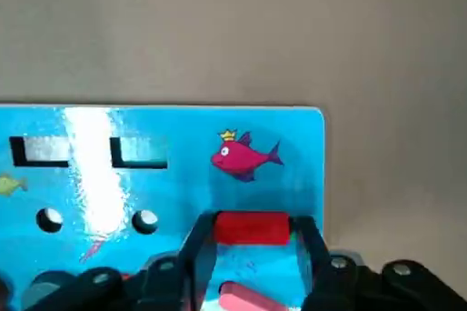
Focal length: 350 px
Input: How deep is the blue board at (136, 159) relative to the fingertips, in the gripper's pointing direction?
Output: About 6 millimeters.
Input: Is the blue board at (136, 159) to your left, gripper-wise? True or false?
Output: True.
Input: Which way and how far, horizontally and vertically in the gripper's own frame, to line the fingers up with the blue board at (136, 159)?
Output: 56 millimeters left, 30 millimeters up.
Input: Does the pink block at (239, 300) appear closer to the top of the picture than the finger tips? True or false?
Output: False.
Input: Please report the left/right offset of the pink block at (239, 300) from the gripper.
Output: 10 millimeters left.
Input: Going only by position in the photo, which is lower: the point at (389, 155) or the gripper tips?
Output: The gripper tips.
